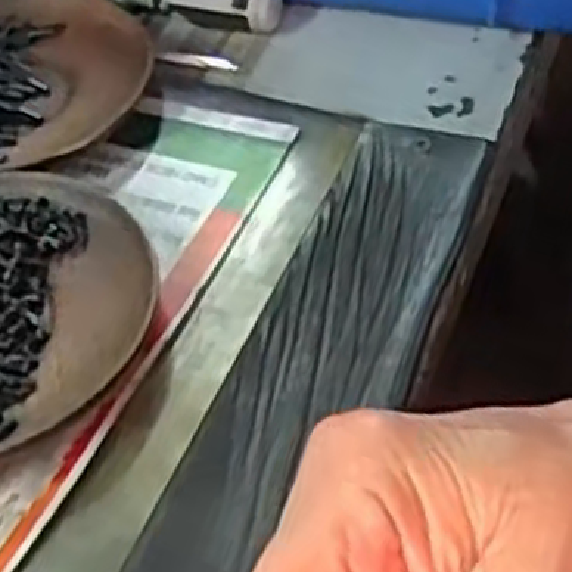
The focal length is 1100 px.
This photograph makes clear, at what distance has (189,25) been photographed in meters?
0.472

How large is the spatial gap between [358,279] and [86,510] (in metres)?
0.107

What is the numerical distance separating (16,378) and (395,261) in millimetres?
121

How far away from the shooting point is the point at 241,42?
465 mm

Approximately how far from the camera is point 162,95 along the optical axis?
0.441 m

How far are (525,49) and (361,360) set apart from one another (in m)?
0.188

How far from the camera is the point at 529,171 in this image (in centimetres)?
119.4

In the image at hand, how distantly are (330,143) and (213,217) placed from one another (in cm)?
5.8

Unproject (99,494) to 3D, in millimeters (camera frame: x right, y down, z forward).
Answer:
(-51, 57, 313)

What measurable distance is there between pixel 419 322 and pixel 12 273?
0.427 feet

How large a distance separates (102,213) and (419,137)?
0.115m

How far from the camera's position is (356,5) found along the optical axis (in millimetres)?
470

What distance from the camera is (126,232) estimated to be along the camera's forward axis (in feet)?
1.174

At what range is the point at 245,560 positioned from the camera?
0.942ft

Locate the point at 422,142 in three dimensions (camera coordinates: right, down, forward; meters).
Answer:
(0.049, -0.051, 0.389)

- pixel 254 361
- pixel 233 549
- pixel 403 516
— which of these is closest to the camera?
pixel 403 516

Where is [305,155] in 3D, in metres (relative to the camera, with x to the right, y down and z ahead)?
(0.007, -0.049, 0.407)

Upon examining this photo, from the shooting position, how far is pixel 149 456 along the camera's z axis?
0.323 meters

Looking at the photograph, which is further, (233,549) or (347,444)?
(233,549)

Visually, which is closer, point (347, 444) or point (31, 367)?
point (347, 444)

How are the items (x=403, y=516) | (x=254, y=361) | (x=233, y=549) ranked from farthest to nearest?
(x=254, y=361) > (x=233, y=549) > (x=403, y=516)

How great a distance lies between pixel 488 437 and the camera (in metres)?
0.213

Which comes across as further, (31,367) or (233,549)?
(31,367)
